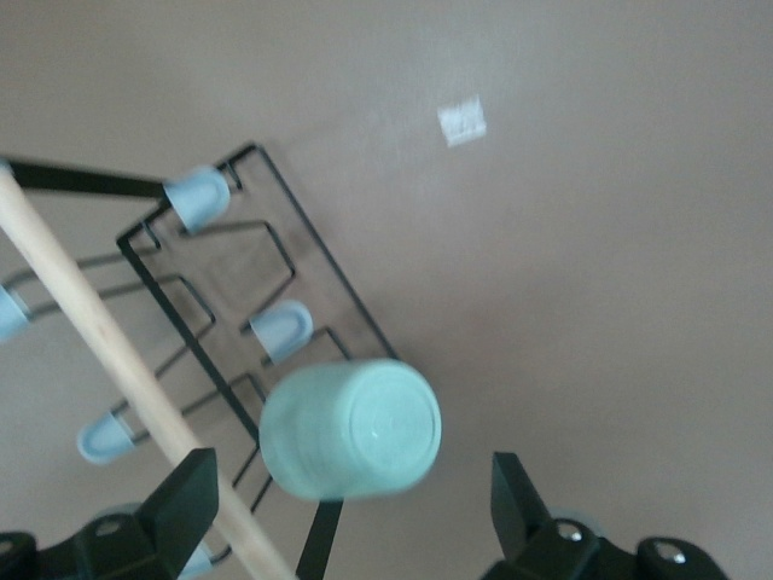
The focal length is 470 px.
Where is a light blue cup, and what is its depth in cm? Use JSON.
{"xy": [350, 429], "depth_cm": 20.9}
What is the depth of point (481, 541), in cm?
38.2
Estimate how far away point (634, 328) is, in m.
0.34
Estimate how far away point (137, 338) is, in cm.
37.1
